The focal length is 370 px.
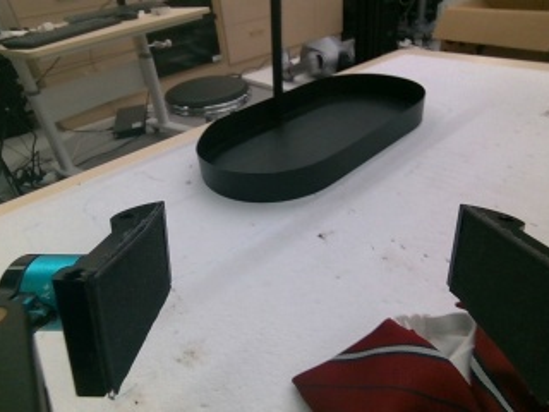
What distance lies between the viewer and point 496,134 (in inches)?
15.50

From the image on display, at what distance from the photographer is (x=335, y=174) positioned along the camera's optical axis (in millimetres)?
341

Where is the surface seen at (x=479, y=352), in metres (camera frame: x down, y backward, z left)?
(0.064, -0.162, -0.090)

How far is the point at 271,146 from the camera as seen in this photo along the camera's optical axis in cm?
42.1

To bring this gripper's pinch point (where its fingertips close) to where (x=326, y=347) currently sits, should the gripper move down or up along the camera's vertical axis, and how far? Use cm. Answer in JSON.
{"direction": "down", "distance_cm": 7.1}

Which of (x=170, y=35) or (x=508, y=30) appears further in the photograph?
(x=170, y=35)

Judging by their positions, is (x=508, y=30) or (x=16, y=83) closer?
(x=508, y=30)

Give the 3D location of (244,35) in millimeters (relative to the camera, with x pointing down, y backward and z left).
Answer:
(-1361, -2960, 240)

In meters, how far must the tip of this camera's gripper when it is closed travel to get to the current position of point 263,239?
0.18

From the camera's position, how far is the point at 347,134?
426 millimetres

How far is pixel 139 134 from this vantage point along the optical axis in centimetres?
223.6

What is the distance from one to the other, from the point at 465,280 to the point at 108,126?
264.6cm

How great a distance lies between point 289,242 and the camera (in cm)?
28.4

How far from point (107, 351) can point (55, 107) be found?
1920 mm

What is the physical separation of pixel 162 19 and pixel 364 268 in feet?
4.94

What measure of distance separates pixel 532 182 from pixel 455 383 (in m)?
0.23

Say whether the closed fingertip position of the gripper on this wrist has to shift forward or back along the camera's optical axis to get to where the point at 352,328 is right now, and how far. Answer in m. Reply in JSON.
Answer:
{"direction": "forward", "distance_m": 0.103}

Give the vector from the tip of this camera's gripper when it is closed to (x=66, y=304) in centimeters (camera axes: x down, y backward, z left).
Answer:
(1.0, 4.9, 4.6)

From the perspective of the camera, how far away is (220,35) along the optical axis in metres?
2.84

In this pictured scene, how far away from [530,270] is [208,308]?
7.74 inches

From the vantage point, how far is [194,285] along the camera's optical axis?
0.26 metres

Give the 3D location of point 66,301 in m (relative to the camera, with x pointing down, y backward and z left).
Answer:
(0.017, -0.064, 0.036)

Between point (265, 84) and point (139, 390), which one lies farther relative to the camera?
point (265, 84)

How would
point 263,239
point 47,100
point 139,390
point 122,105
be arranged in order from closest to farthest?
1. point 139,390
2. point 263,239
3. point 47,100
4. point 122,105

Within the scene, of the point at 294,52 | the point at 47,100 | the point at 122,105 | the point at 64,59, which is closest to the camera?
the point at 47,100

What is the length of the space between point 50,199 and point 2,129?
2.56 metres

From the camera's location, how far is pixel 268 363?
0.20 m
